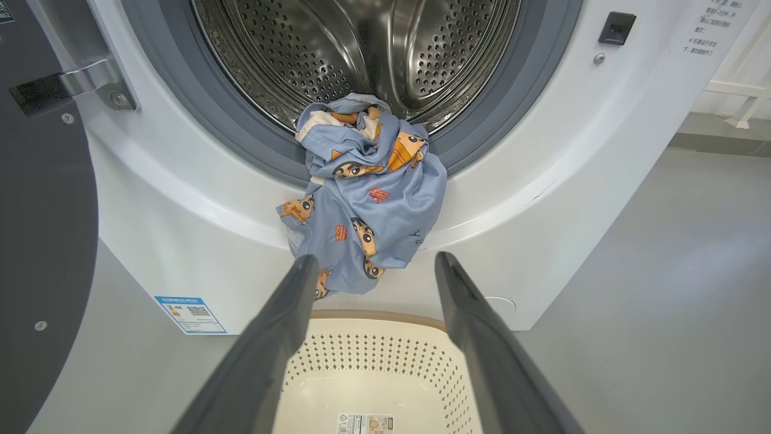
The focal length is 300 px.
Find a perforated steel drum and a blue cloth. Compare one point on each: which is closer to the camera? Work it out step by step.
Perforated steel drum: pixel (303, 52), depth ≈ 54.6 cm
Blue cloth: pixel (362, 219), depth ≈ 26.7 cm
Compare the depths: 26.7 < 54.6
Closer: blue cloth
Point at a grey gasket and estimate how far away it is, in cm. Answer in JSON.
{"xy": [261, 142], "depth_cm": 27.2}
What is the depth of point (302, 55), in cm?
54.9
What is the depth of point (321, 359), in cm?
43.8
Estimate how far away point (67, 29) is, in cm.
18.7
